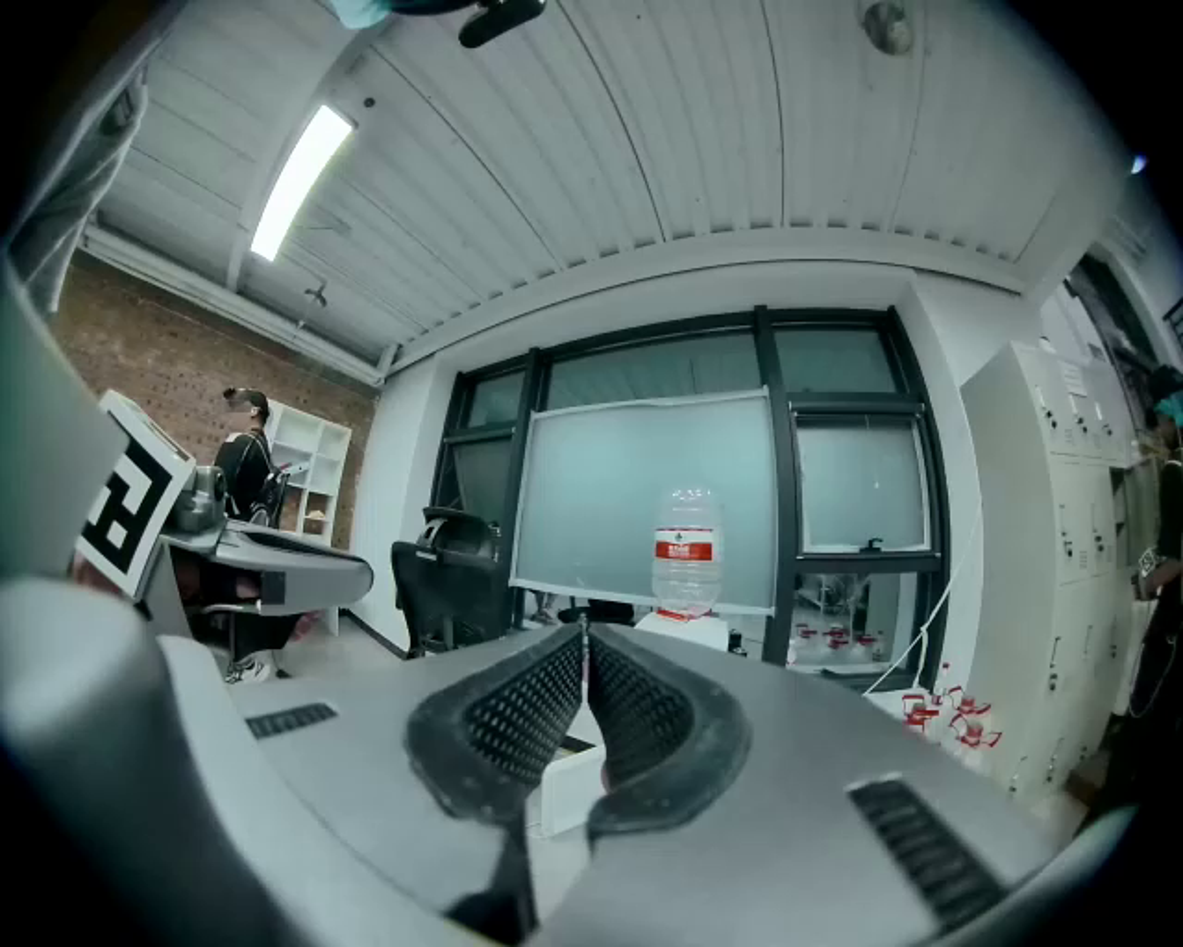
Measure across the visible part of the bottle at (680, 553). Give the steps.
Physical size ~ 21.3 cm
Endpoints: (655, 553), (721, 553)
Apparent size = 721 - 655 = 66 px
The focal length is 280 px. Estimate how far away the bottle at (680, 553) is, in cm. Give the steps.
Distance = focal length * physical size / apparent size = 280 * 21.3 / 66 = 90.4 cm
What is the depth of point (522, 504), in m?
1.905
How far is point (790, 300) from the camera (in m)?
1.314
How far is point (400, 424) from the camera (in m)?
2.285
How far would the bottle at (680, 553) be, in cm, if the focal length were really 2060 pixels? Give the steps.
Distance = focal length * physical size / apparent size = 2060 * 21.3 / 66 = 664.8 cm
